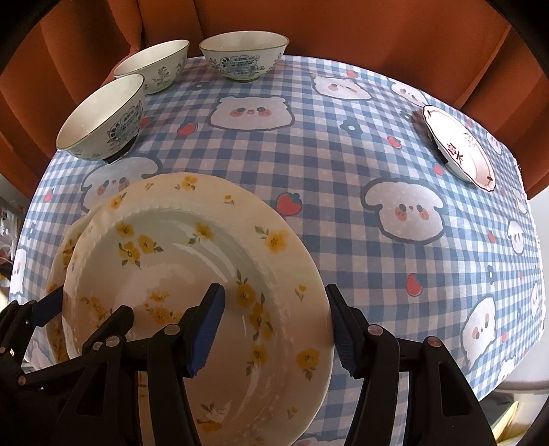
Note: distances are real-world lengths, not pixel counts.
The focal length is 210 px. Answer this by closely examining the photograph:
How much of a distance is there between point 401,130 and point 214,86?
28.5 cm

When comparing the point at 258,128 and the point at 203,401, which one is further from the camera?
the point at 258,128

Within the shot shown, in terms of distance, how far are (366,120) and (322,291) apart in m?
0.26

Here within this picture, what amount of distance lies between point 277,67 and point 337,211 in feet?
0.95

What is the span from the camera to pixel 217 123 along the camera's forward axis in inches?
8.57

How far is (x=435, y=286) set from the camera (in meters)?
0.16

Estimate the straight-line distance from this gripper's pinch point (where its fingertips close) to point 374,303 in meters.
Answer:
0.09

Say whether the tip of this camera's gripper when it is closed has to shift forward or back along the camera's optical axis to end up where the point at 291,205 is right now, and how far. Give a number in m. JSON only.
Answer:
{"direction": "forward", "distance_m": 0.054}

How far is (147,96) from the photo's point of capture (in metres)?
0.24

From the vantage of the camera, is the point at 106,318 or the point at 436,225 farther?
the point at 436,225

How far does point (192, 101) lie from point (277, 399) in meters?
0.33

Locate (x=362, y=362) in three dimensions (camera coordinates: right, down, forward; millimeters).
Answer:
(33, 46, 61)

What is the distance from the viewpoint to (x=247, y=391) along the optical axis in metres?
0.10

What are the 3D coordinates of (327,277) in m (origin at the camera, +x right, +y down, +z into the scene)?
(0.043, 0.033, 0.163)

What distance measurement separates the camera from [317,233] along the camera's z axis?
176mm

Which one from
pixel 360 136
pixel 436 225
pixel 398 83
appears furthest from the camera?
pixel 398 83

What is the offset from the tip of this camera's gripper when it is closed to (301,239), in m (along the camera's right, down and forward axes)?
(0.023, -0.033, 0.044)

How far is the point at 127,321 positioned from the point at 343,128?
291mm

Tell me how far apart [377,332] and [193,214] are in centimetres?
11.1

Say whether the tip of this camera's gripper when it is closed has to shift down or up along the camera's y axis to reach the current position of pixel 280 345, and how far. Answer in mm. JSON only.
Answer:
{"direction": "down", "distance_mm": 17}

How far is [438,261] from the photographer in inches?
6.80

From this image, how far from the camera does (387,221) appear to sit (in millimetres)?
185

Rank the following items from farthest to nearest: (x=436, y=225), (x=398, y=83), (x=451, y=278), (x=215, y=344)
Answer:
(x=398, y=83) → (x=436, y=225) → (x=451, y=278) → (x=215, y=344)

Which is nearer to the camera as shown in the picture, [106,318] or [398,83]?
[106,318]

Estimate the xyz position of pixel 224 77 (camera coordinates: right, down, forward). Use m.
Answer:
(-0.078, -0.253, 0.263)

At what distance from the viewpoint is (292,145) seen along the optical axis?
210 millimetres

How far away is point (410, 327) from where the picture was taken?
0.15 metres
